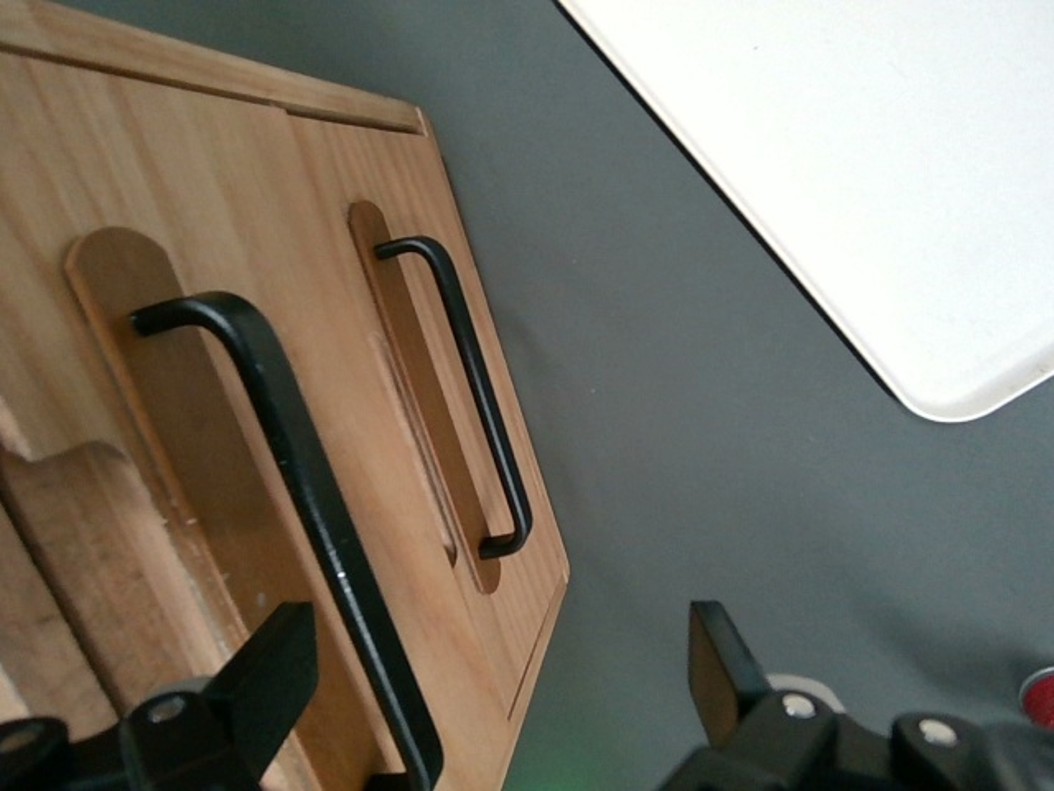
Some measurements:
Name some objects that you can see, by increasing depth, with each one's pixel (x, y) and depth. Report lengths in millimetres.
1. wooden cabinet: [163, 528], 162 mm
2. white tray: [896, 157], 347 mm

